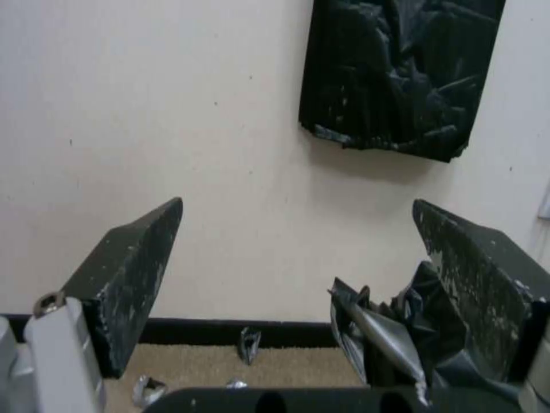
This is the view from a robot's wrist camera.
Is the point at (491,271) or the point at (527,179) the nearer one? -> point at (491,271)
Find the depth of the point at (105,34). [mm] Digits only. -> 454
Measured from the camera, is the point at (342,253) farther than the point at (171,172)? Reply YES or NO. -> YES
